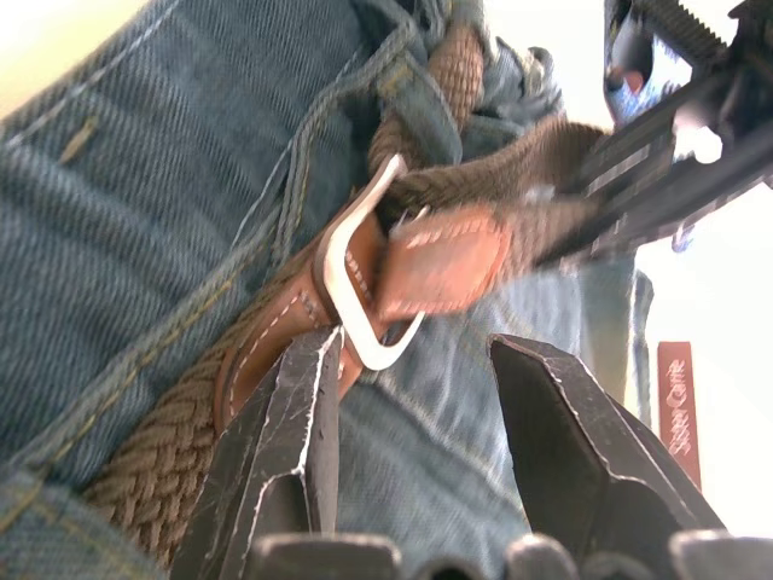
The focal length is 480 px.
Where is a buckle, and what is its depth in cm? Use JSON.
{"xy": [377, 357], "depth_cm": 11.6}
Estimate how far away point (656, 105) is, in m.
0.140
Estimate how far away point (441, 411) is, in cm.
14.6
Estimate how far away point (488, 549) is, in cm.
16.3
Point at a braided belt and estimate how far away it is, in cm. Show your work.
Position in the image: (364, 280)
Edge pixels: (100, 508), (516, 140)
Size in the image = √((516 - 100)² + (508 - 140)²) = 555 px
Actual size ≈ 13.3 cm
Distance from the camera = focal length × actual size / size in the image = 480 × 13.3 / 555 = 11.5 cm
